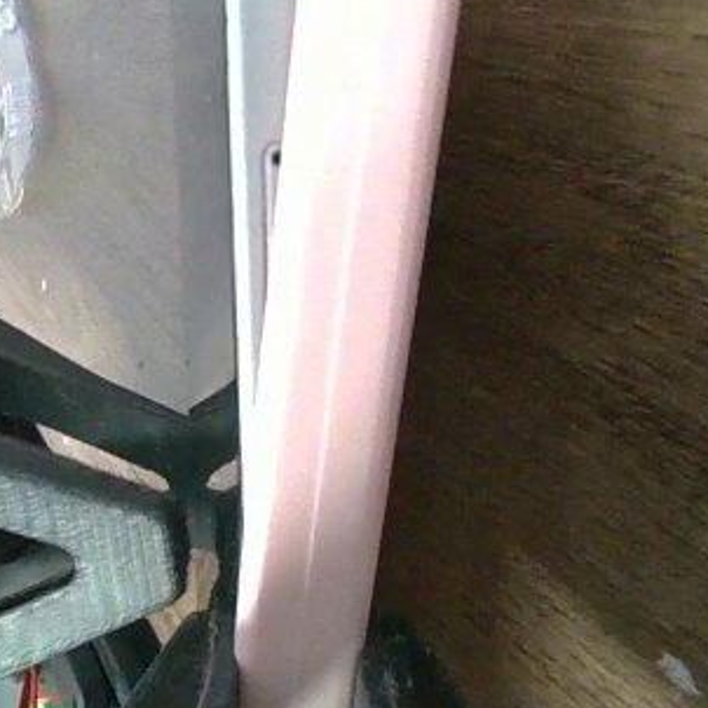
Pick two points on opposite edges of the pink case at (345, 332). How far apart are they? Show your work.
Real size ≈ 1.1 cm
Edges: (263, 324), (410, 339)
Size in pixels = √((410 − 263)² + (339 − 324)²) = 148 px
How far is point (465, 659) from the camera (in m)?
0.124
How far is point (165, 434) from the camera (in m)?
0.160
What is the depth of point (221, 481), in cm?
15.9
